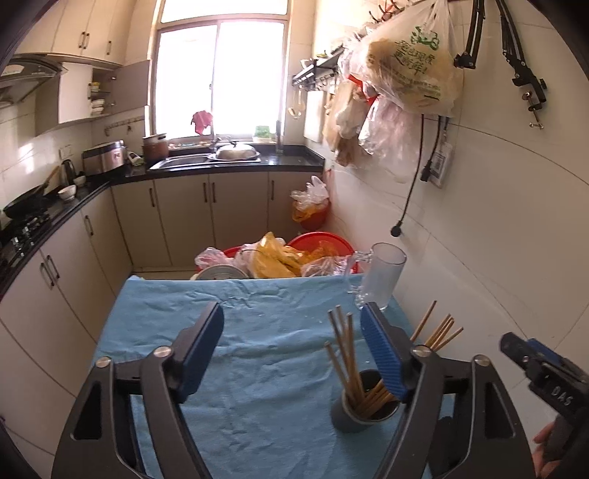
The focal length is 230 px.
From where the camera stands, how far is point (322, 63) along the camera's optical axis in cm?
89.5

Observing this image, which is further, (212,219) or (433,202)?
(212,219)

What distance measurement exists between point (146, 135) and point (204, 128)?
0.592 m

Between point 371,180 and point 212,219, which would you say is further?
point 212,219

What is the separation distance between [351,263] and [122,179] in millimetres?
1474

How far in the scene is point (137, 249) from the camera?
1.409m

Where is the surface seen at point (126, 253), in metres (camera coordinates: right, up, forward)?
(-1.259, -0.059, 1.382)

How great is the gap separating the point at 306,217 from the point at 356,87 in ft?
2.454

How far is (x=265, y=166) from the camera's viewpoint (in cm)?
129.5

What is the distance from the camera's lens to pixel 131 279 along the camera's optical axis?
1.616ft

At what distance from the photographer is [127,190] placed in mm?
1162

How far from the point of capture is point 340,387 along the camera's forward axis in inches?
13.21

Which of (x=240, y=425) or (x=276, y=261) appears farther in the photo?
(x=276, y=261)

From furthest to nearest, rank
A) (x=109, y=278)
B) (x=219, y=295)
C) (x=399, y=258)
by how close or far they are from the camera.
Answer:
(x=109, y=278)
(x=219, y=295)
(x=399, y=258)

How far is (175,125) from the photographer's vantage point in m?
1.547

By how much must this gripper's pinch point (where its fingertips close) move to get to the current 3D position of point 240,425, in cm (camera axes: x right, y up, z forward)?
(-8.1, -24.4, 13.1)

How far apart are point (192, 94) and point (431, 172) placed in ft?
6.094

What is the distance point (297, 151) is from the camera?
1678mm

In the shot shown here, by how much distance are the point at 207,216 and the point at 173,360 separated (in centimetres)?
143.2

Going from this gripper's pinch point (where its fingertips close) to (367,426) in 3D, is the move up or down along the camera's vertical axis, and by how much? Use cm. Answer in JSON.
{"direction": "down", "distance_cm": 22.9}

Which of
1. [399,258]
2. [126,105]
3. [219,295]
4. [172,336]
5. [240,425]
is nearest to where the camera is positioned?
[240,425]

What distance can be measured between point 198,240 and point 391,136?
1.344 m

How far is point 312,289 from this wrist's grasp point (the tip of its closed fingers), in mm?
425

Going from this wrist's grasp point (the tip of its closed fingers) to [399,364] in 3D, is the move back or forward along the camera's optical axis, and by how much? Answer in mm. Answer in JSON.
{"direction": "back", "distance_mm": 58}

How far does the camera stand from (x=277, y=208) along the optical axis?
4.767 feet

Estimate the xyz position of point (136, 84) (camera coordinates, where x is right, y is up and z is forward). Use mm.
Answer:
(-1282, 1315, 1152)

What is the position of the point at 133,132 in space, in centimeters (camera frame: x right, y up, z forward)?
(-133.4, 94.8, 137.5)
